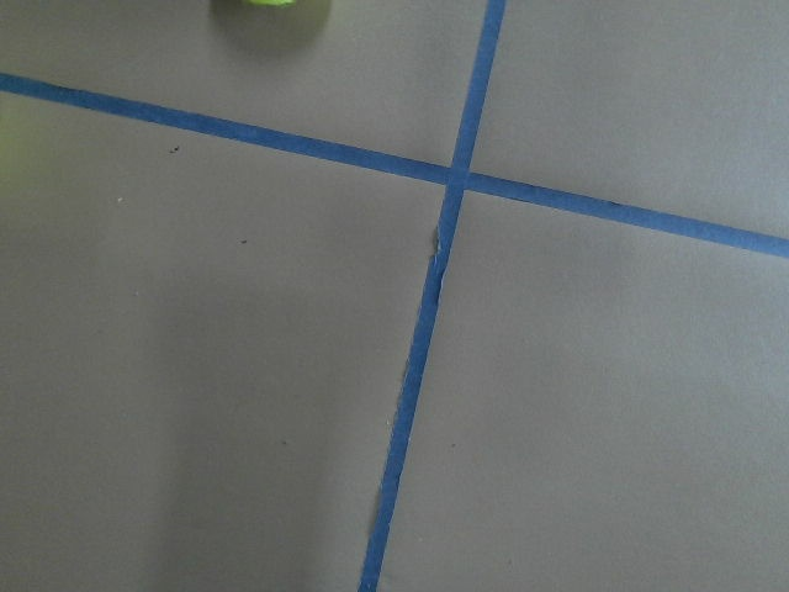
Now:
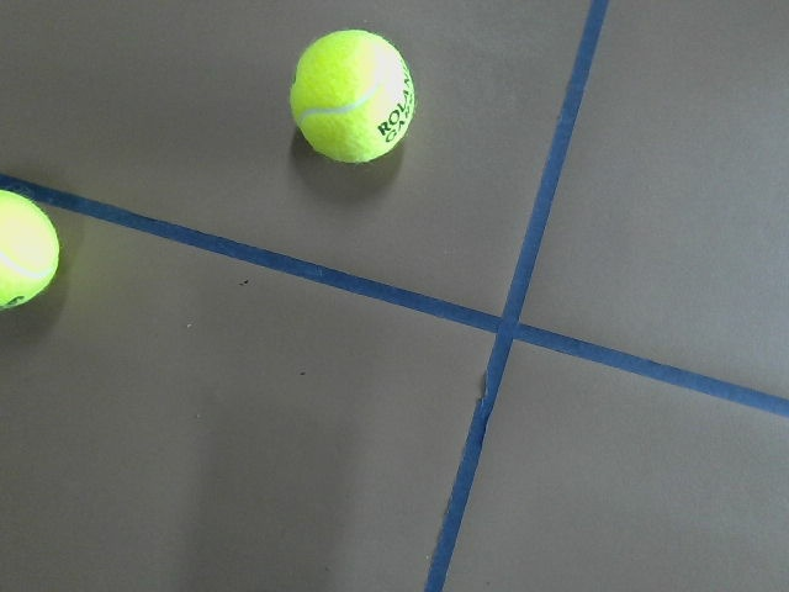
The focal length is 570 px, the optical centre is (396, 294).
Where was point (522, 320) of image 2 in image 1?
[472, 169]
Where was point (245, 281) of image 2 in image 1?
[176, 149]
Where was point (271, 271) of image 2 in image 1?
[202, 136]
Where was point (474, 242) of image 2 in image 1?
[416, 89]
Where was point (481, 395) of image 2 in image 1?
[434, 251]
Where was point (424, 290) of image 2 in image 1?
[366, 144]
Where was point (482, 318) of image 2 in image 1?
[430, 170]
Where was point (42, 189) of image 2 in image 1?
out of view
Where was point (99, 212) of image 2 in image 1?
[14, 86]
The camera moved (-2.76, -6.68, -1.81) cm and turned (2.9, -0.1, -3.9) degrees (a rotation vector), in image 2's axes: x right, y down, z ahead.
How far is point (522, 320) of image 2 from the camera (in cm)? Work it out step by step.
Match in image 1: (472, 169)
Lens distortion: small
With the camera's turn undone = (472, 169) rotated by (-2.9, 0.1, 3.9) degrees = (480, 204)
Shift in y = 204 - 320 = -116 px
Pixels from centre = 204 - 294 = -90 px
Depth = (focal length · move down - pixels from centre · move ahead) / shift = (570 · (-6.68) - (-90) · (-1.81)) / (-116) = (-3807.6 - 162.9) / (-116) = -3970.5 / (-116) = 34.2 cm
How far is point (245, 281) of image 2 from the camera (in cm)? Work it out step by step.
Match in image 1: (176, 149)
Lens distortion: small
With the camera's turn undone = (176, 149) rotated by (-2.9, 0.1, 3.9) degrees = (189, 165)
Shift in y = 165 - 281 = -116 px
Pixels from centre = 165 - 294 = -129 px
Depth = (focal length · move down - pixels from centre · move ahead) / shift = (570 · (-6.68) - (-129) · (-1.81)) / (-116) = (-3807.6 - 233.49) / (-116) = -4041.09 / (-116) = 34.8 cm
